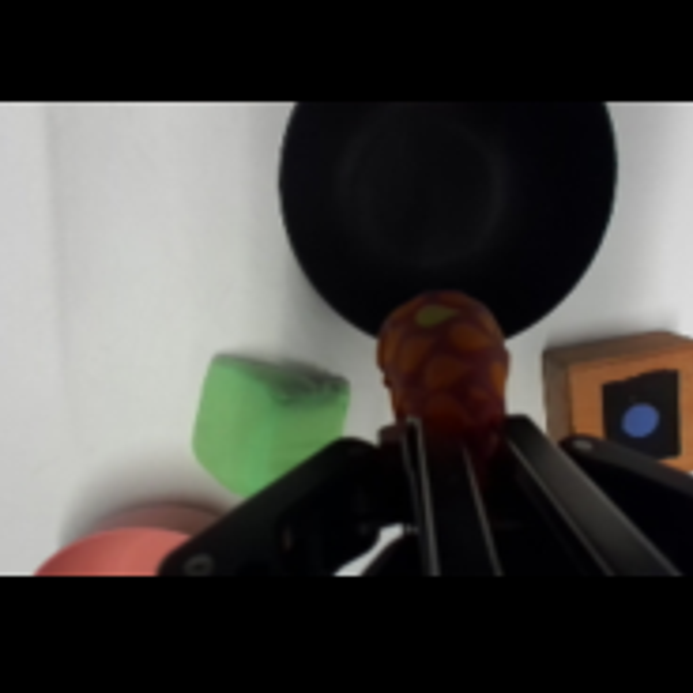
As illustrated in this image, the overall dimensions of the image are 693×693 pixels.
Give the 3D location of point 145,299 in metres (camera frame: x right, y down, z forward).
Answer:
(-0.137, -0.032, 0.311)

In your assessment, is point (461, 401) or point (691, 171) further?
point (691, 171)

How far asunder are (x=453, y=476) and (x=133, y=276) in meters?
0.280

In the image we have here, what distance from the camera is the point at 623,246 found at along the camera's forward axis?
30.8cm

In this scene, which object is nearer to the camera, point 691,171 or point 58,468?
point 691,171

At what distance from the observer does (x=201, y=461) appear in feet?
1.016

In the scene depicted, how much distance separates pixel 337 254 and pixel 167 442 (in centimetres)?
18.5

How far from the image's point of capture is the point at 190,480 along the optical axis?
13.31 inches

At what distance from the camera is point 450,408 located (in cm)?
11.9

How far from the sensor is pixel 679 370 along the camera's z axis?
287 millimetres

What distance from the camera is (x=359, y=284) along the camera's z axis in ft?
0.924

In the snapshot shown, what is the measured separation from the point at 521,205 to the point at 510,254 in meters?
0.032

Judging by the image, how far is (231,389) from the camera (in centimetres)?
29.6

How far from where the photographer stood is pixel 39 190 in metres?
0.295

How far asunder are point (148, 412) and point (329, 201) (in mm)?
195

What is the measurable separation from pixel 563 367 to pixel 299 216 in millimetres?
190

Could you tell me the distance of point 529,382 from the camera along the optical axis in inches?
12.85

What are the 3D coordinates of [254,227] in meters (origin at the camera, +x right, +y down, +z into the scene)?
(-0.061, -0.079, 0.302)

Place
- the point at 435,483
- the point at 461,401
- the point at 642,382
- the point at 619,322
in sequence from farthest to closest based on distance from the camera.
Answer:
the point at 619,322
the point at 642,382
the point at 461,401
the point at 435,483

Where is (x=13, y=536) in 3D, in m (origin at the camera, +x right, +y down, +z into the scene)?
(-0.252, 0.144, 0.345)

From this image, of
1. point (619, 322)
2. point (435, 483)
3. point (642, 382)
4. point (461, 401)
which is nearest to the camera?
point (435, 483)

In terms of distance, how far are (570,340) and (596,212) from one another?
0.100 metres

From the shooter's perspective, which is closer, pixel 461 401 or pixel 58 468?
pixel 461 401
